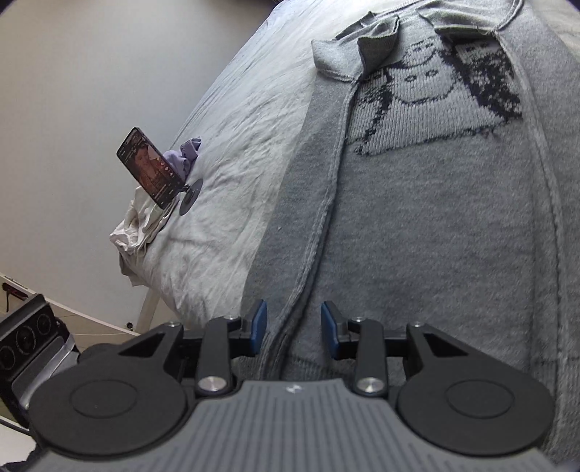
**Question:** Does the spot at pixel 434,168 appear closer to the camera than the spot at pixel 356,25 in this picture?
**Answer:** Yes.

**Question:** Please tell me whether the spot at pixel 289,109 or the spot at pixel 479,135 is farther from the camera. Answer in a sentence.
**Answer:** Checking the spot at pixel 289,109 against the spot at pixel 479,135, the farther from the camera turns out to be the spot at pixel 289,109.

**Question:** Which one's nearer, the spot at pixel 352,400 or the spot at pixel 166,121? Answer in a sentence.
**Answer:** Between the spot at pixel 352,400 and the spot at pixel 166,121, the lens is nearest to the spot at pixel 352,400.

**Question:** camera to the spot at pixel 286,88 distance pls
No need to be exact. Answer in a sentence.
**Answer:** The camera sees the spot at pixel 286,88 at a depth of 40 cm.

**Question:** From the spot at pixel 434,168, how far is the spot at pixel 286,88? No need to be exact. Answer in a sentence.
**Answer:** The spot at pixel 434,168 and the spot at pixel 286,88 sit about 34 cm from each other.

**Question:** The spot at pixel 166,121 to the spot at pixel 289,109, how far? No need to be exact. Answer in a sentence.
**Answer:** A straight line from the spot at pixel 166,121 to the spot at pixel 289,109 would be 143 cm long.

